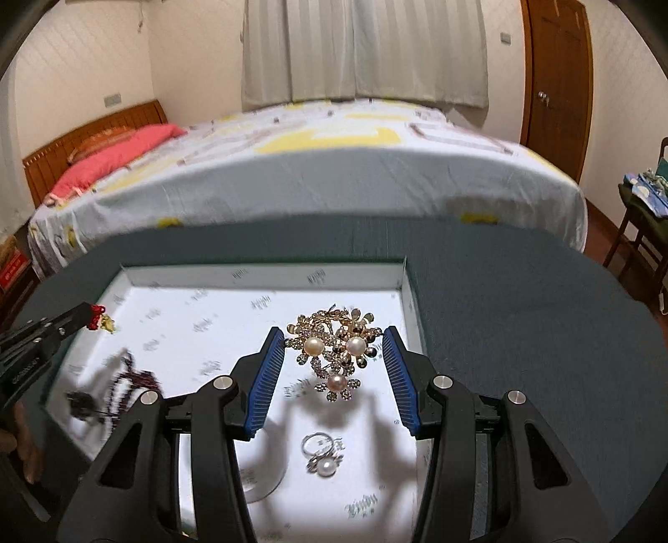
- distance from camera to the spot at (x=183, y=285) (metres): 0.245
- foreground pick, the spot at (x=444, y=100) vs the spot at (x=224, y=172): spot at (x=224, y=172)
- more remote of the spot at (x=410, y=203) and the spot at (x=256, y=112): spot at (x=256, y=112)
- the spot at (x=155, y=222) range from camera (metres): 0.444
